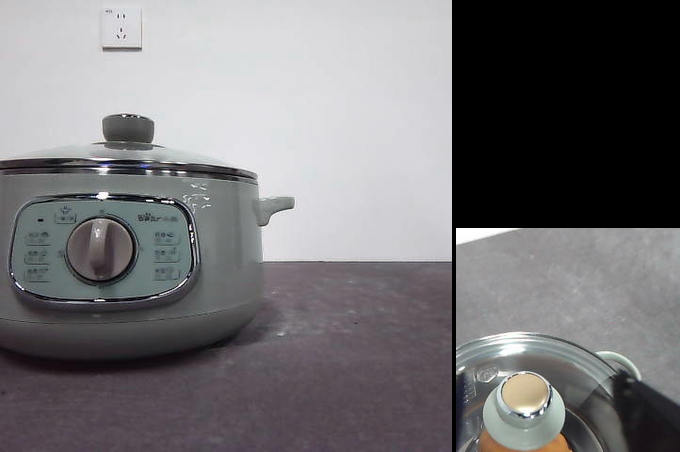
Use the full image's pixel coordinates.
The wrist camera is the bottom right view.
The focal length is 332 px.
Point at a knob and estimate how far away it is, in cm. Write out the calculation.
Position in the image: (523, 406)
Edges: (496, 441), (551, 386)
Apparent span = sqrt((551 - 496)^2 + (441 - 386)^2) = 78 px
Physical span ≈ 6.3 cm
Distance from the camera = focal length * physical span / apparent span = 332 * 6.3 / 78 = 26.8 cm
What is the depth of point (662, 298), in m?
0.685
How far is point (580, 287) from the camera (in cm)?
70.0
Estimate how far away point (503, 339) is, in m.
0.388
